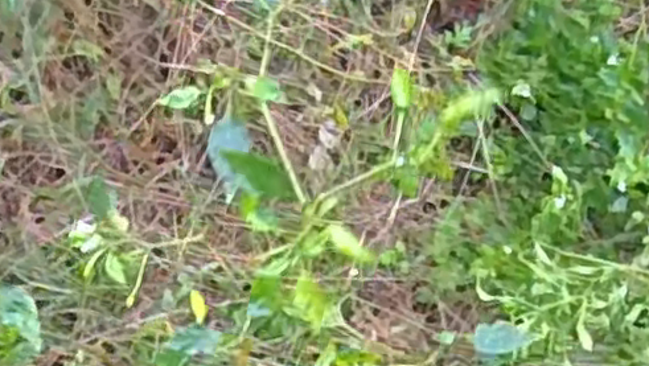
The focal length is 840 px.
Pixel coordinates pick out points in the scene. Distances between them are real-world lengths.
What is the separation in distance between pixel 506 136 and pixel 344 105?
0.788 ft

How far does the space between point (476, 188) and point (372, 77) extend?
0.712 ft

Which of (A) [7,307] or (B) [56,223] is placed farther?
(B) [56,223]

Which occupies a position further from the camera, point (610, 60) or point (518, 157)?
point (518, 157)

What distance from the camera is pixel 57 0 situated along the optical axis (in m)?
1.030

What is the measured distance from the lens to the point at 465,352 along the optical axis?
112.3 cm

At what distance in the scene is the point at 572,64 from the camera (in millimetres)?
1153

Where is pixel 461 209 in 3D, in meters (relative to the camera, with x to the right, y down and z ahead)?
(0.192, 0.037, 1.183)

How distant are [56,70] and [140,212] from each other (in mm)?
254

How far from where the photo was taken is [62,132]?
3.464 feet

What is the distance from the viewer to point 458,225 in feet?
3.887

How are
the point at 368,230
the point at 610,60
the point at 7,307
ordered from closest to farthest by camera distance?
1. the point at 7,307
2. the point at 610,60
3. the point at 368,230

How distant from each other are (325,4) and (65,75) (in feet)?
1.289

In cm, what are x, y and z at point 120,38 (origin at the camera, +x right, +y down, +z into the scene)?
(-27.3, -19.3, 112.2)

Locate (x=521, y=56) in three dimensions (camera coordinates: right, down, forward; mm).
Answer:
(285, -184, 1226)

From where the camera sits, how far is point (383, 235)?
46.17 inches

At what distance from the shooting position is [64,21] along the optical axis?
1050 millimetres

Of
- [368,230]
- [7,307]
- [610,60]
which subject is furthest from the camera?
[368,230]

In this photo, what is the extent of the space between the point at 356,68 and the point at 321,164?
148 millimetres

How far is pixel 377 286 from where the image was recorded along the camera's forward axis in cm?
120.4

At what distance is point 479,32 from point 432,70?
13.8cm

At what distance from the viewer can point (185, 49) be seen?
1.193 meters

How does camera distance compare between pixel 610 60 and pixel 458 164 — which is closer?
pixel 610 60
